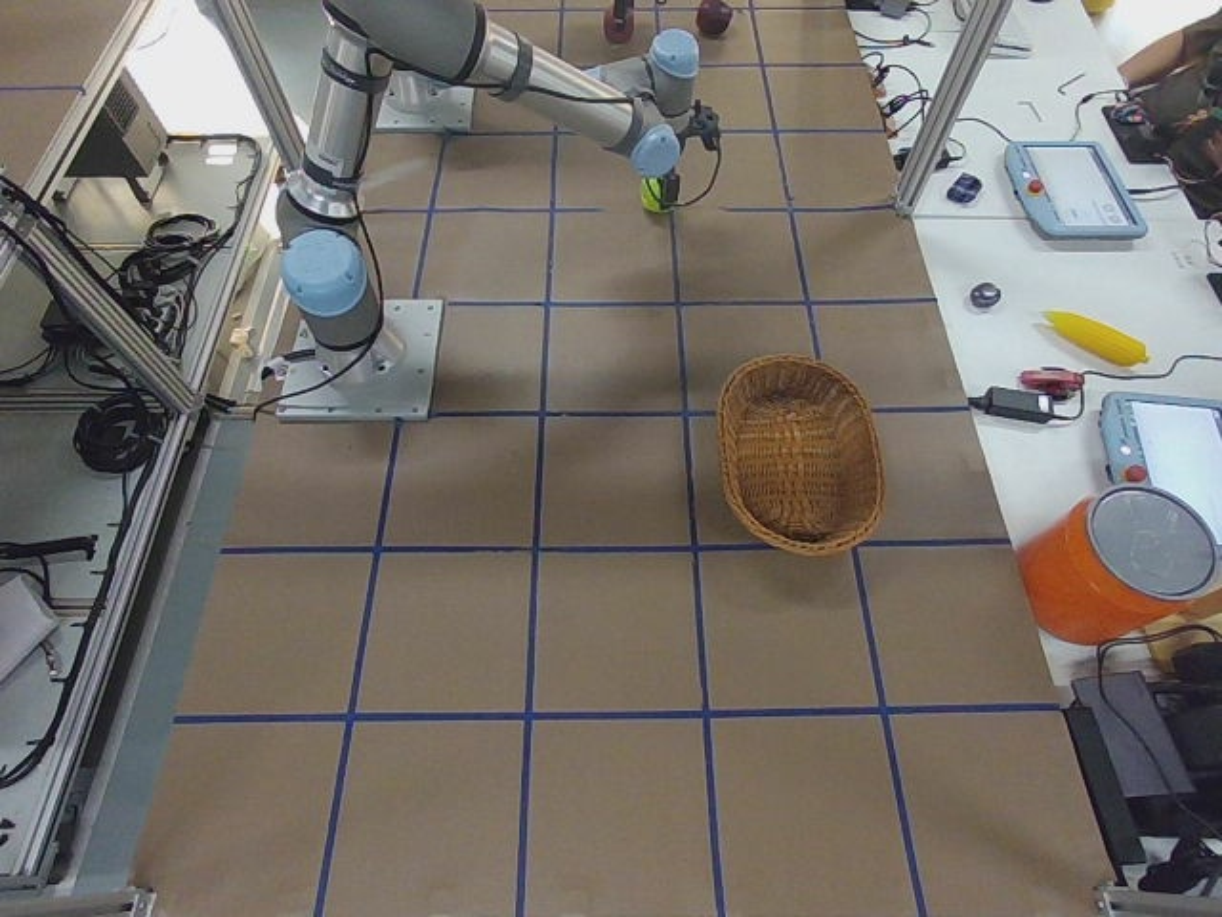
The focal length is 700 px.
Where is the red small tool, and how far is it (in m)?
(1045, 381), 1.282 m
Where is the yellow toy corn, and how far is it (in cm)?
(1091, 335), 130.6 cm
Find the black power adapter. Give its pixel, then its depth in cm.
(1028, 405), 125.6 cm
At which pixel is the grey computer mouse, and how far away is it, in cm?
(986, 293), 138.9 cm
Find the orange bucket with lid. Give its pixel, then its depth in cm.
(1096, 564), 92.0 cm
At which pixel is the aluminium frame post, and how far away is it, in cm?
(905, 201), 137.7 cm
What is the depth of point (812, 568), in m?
1.044
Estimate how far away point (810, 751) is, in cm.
92.1
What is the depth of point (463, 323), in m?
1.277
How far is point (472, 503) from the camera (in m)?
1.099
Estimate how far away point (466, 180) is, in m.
1.463
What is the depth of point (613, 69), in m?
1.092
